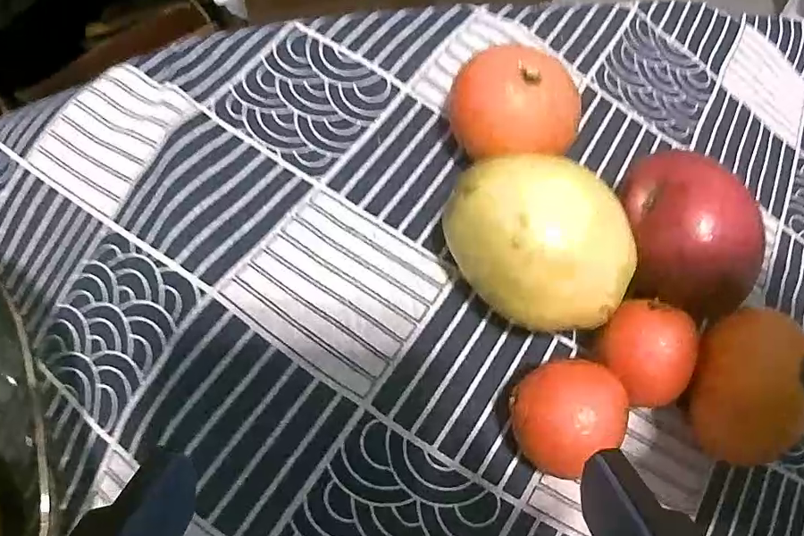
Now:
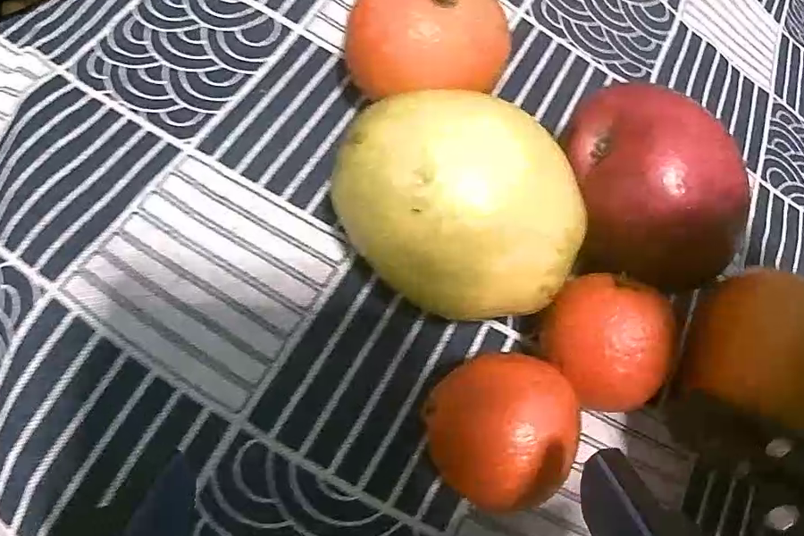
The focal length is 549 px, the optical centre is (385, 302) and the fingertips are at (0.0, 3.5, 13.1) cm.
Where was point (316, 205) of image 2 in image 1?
[425, 238]
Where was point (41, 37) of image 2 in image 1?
[179, 75]
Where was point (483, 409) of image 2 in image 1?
[554, 402]
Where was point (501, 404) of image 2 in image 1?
[568, 399]
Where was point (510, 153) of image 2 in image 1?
[581, 206]
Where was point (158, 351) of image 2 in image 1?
[300, 347]
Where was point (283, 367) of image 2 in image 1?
[399, 364]
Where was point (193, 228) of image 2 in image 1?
[326, 250]
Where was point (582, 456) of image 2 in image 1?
[626, 445]
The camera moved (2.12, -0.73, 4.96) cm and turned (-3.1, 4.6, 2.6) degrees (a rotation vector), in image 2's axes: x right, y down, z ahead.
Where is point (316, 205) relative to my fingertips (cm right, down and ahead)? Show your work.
Match in image 1: (425, 238)
Lens distortion: small
With the camera's turn undone = (425, 238) rotated by (3.1, -4.6, -2.6) degrees = (377, 207)
Shift in x = 377 - 316 = 61 px
Pixels from centre = 377 - 385 = -8 px
Depth = (focal length * move right - pixels from centre * move ahead) / shift = (549 * 2.12 - (-8) * 4.96) / 61 = (1163.88 - (-39.68)) / 61 = 1203.56 / 61 = 19.7 cm
Right of the camera = (x - centre x) * depth / focal length = (316 - 385) * 19.7 / 549 = -2.5 cm
Down from the camera = (y - centre y) * depth / focal length = (205 - 302) * 19.7 / 549 = -3.5 cm
Offset = (right, down, depth) - fingertips = (-2.5, -3.5, 19.7) - (0.0, 3.5, 13.1) = (-2.5, -7.0, 6.6) cm
If I closed now, would that point be between the fingertips? no
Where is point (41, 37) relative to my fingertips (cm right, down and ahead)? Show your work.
Match in image 1: (179, 75)
Lens distortion: too large to triangulate
Depth: about 18.8 cm
Right of the camera: about -15.3 cm
Down from the camera: about -11.8 cm
Offset = (right, down, depth) - fingertips = (-15.3, -11.8, 18.8) - (0.0, 3.5, 13.1) = (-15.3, -15.3, 5.7) cm
If I closed now, would that point be between the fingertips? no
